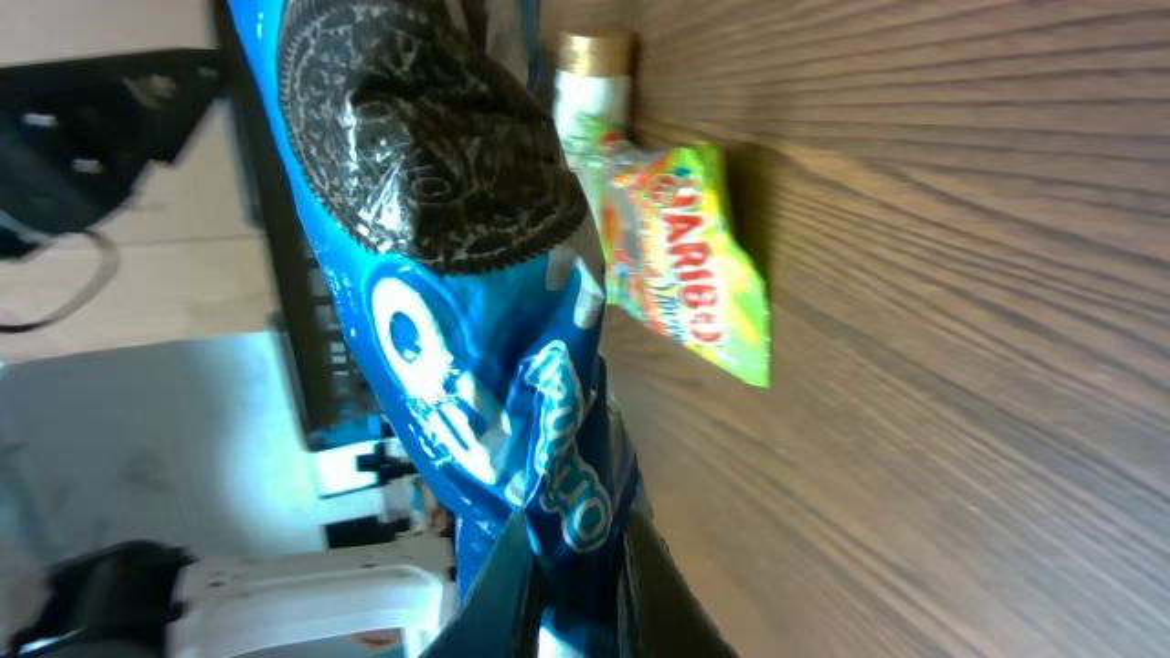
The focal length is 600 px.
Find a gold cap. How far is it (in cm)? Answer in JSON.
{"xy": [595, 52], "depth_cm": 39.6}
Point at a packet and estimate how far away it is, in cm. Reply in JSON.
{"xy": [684, 282], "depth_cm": 34.4}
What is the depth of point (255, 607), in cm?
42.4
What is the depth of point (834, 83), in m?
0.26
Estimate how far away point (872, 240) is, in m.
0.25
